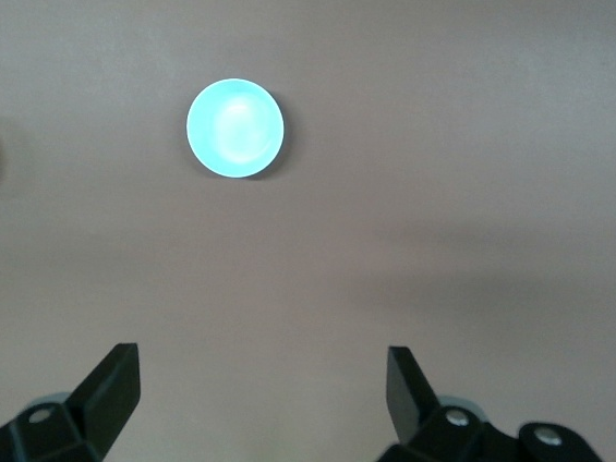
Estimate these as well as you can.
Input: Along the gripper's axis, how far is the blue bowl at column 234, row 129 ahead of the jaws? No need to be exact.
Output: 16 in.
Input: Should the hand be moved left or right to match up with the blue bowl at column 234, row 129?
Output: Left.
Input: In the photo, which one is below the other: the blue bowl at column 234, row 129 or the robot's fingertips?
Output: The robot's fingertips.
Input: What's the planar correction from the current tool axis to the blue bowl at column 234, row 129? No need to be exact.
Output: 3 in left and 4 in up.
